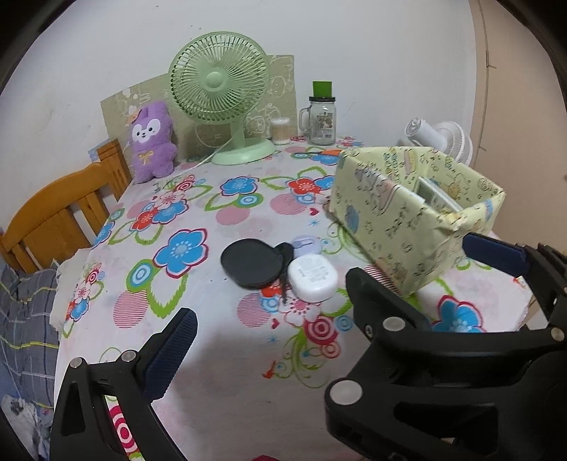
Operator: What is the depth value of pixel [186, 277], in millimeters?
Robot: 235 mm
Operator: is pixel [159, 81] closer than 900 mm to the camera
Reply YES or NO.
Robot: YES
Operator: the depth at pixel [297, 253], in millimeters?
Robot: 237 mm
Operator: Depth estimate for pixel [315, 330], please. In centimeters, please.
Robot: 18.1 cm
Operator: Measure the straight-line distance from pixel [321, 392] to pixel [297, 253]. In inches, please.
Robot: 5.7 in
